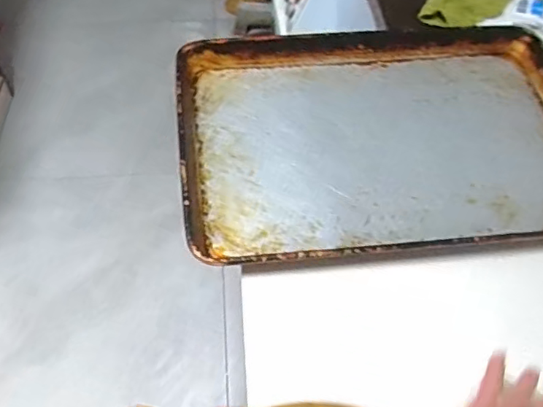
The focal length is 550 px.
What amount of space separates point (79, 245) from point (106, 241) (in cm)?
8.2

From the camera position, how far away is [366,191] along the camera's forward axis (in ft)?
2.553

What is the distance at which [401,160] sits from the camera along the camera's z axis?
2.701 feet

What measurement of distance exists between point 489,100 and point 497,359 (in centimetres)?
52.1

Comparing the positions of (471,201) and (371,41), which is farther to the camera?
(371,41)

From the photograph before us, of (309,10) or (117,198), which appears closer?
(309,10)

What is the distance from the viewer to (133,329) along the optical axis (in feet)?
4.992

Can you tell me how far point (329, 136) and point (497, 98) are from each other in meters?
0.294

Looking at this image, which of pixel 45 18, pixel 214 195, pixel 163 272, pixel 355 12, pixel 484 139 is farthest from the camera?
pixel 45 18

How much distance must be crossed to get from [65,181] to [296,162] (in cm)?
120.9

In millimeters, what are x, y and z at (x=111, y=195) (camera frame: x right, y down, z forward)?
(-521, -27, 1768)

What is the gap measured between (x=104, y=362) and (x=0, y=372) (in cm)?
27.7

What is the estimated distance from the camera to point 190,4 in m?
2.417

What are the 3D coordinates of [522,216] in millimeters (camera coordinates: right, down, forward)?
(345, 19, 762)

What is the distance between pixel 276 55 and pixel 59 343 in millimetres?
1052

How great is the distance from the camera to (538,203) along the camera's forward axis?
0.779 meters

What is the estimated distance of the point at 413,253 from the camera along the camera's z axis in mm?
729

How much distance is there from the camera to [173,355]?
57.31 inches

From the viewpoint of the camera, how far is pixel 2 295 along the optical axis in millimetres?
1568

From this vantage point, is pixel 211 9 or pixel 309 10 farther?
pixel 211 9

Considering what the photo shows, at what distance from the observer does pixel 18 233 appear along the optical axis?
1667 millimetres

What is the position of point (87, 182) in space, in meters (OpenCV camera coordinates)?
(-0.606, -0.068, 1.786)

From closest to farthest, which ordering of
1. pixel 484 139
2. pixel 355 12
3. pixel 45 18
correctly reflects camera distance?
pixel 484 139, pixel 355 12, pixel 45 18
